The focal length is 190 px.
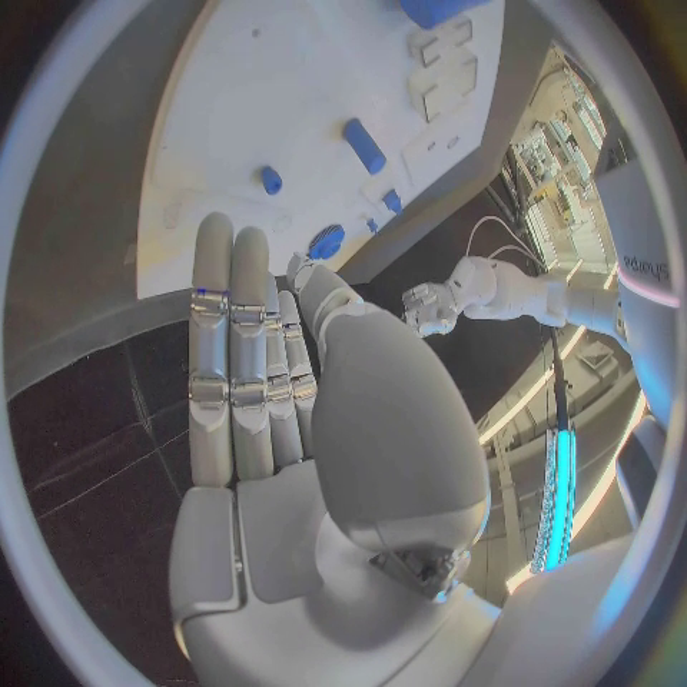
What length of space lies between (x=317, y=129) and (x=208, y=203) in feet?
0.317

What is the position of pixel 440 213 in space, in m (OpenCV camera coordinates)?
(0.345, -0.345, 0.537)

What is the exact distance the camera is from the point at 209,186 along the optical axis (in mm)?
104

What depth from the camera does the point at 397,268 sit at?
78.5 centimetres

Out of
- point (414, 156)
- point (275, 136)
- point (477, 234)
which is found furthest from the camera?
point (477, 234)

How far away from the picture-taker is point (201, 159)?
0.083 m

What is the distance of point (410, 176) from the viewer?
0.237 m

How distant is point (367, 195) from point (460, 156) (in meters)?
0.212

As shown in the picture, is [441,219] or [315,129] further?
[441,219]

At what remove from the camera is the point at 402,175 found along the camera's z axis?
227 millimetres

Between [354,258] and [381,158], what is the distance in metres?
0.350

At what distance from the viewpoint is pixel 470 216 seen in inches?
23.17

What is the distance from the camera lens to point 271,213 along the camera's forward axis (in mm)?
173

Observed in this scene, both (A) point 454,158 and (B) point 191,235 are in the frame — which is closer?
(B) point 191,235

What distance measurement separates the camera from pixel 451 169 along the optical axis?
11.01 inches

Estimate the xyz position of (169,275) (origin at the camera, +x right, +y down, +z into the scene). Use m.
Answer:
(-0.161, -0.052, 0.140)

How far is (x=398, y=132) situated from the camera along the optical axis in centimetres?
15.3

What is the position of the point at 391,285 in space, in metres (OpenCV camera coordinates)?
(0.239, -0.200, 0.811)

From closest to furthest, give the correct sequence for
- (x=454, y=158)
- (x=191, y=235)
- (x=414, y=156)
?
(x=191, y=235), (x=414, y=156), (x=454, y=158)

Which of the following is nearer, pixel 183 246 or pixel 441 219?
pixel 183 246

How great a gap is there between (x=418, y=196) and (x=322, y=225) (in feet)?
0.753

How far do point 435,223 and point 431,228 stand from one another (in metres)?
0.022
